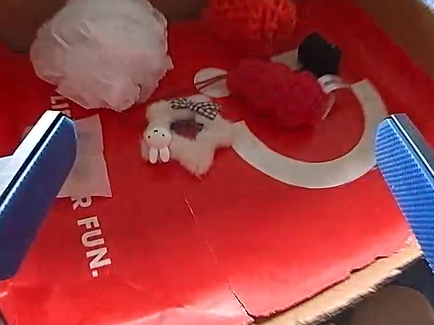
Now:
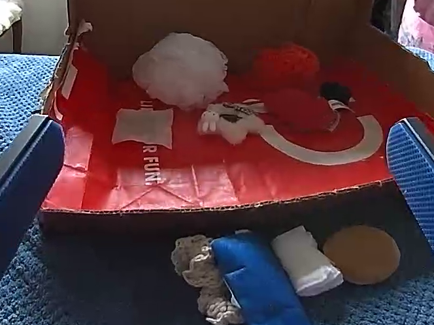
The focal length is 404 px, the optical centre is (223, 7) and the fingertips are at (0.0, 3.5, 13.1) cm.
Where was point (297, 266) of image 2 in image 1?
out of view
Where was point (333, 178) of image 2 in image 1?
[339, 213]
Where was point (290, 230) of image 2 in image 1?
out of view
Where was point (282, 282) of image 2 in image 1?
out of view
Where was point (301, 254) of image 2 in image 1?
out of view
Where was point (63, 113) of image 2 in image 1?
out of view
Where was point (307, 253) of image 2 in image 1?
out of view
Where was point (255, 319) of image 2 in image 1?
out of view
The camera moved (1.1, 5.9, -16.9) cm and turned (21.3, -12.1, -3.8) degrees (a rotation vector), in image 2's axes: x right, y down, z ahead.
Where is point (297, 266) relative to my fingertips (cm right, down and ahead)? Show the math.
Same point in image 1: out of view, so can't triangulate
Estimated depth: about 21.2 cm
Right of the camera: about 4.6 cm
Down from the camera: about 16.3 cm
From the fingertips = (right, down, depth) - fingertips = (4.6, 16.3, 21.2) - (0.0, 3.5, 13.1) = (4.6, 12.8, 8.1) cm
If I closed now, would that point be between the fingertips? no
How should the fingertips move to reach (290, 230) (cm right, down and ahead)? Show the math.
Same point in image 1: out of view, so can't triangulate
Estimated depth: about 23.9 cm
Right of the camera: about 4.5 cm
Down from the camera: about 15.0 cm
From the fingertips = (right, down, depth) - fingertips = (4.5, 15.0, 23.9) - (0.0, 3.5, 13.1) = (4.5, 11.5, 10.8) cm
If I closed now, would that point be between the fingertips? no
